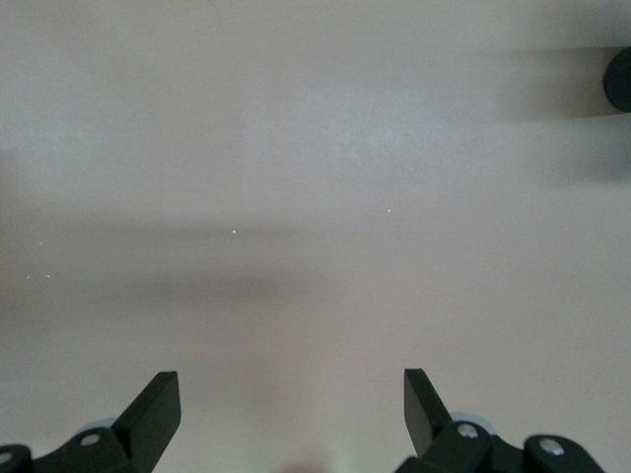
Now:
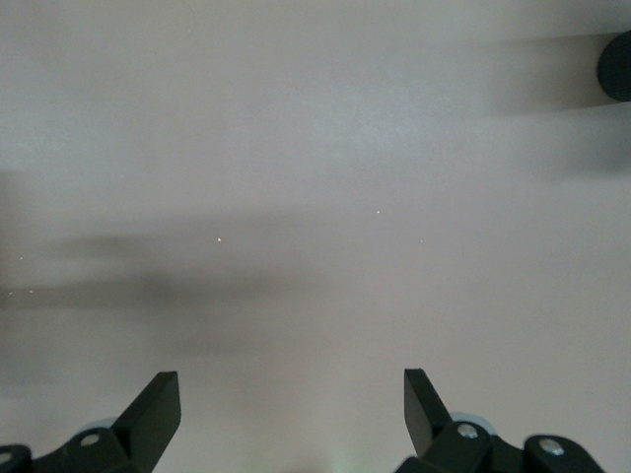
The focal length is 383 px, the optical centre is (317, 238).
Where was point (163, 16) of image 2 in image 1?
[190, 15]
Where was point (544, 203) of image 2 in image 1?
[549, 207]
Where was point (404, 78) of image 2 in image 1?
[419, 82]
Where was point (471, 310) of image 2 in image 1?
[476, 310]
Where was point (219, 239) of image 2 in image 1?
[233, 231]
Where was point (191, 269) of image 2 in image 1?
[205, 260]
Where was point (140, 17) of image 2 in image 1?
[168, 15]
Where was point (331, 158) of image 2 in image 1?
[346, 156]
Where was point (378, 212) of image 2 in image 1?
[388, 210]
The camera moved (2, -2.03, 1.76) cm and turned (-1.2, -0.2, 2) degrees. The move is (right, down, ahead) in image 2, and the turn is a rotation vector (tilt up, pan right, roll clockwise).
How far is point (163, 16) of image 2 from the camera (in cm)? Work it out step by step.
Match in image 1: (190, 15)
Lens distortion: small
Corrected for the turn = (190, 15) rotated by (1.2, 0.2, -2) degrees = (182, 9)
Disparity in x = 182 - 163 = 19 px
Pixels from centre = 182 - 317 = -135 px
Depth = (focal length × move right - pixels from centre × move ahead) / disparity = (383 × 2 - (-135) × 1.76) / 19 = (766 - (-237.6)) / 19 = 1003.6 / 19 = 52.8 cm
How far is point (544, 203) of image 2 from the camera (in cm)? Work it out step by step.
Match in image 1: (549, 207)
Lens distortion: small
Corrected for the turn = (549, 207) rotated by (1.2, 0.2, -2) degrees = (550, 191)
Disparity in y = 191 - 203 = -12 px
Pixels from centre = 191 - 238 = -47 px
Depth = (focal length × move down - pixels from centre × move ahead) / disparity = (383 × (-2.03) - (-47) × 1.76) / (-12) = (-777.49 - (-82.72)) / (-12) = -694.77 / (-12) = 57.9 cm
